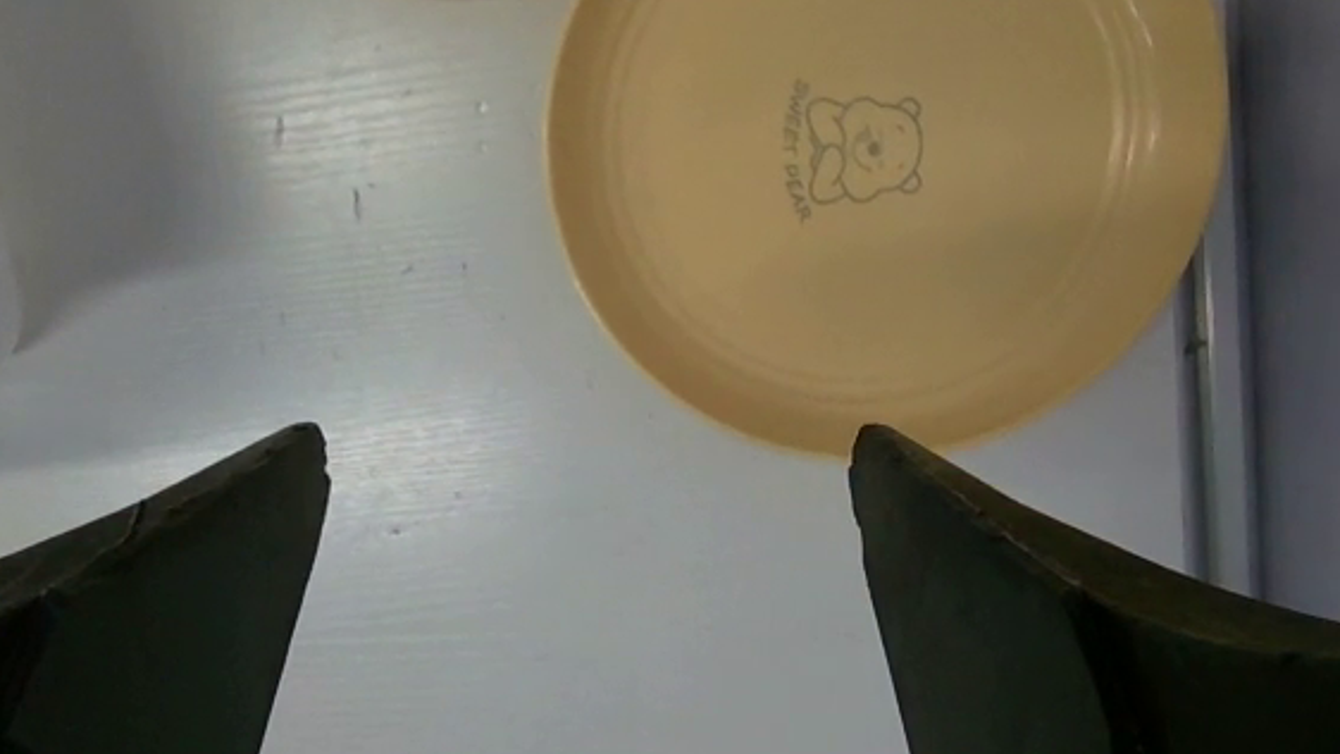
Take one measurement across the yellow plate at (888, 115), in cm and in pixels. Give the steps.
Real size ~ 20.2 cm
Edges: (546, 149), (1223, 87)
Size in the image = sqrt((1223 - 546)**2 + (149 - 87)**2) = 680 px
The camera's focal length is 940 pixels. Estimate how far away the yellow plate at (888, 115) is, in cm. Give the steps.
Depth = focal length * real size / size in the image = 940 * 20.2 / 680 = 27.9 cm
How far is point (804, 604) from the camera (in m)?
0.345
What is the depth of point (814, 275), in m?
0.313
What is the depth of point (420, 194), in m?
0.323
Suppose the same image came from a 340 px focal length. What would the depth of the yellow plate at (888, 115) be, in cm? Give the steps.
Depth = focal length * real size / size in the image = 340 * 20.2 / 680 = 10.1 cm
